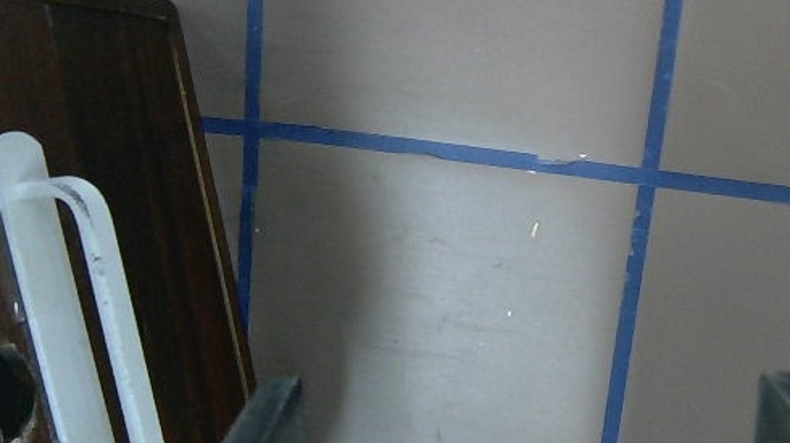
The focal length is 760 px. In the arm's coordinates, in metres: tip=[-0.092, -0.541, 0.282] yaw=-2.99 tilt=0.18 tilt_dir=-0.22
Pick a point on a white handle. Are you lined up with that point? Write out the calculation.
White handle: pixel (26, 189)
Going straight down, the gripper lands at: (587, 209)
Offset right in the image ≈ -0.216 m
Offset up in the image ≈ 0.031 m
Image right, in the arm's axes = (cos(yaw), sin(yaw)) = (cos(-2.99), sin(-2.99)) = (-0.989, -0.151)
Image up, in the arm's axes = (-sin(yaw), cos(yaw)) = (0.151, -0.989)
Move = offset right · image right + offset up · image up = -0.216 · (-0.989, -0.151) + 0.031 · (0.151, -0.989) = (0.218, 0.002) m
Target = tip + move = (-0.092, -0.541) + (0.218, 0.002) = (0.126, -0.539) m
Length of the move = √(0.218² + 0.002²) = 0.218 m
Lined up (within 0.02 m)? 0.218 ≥ 0.02, so no
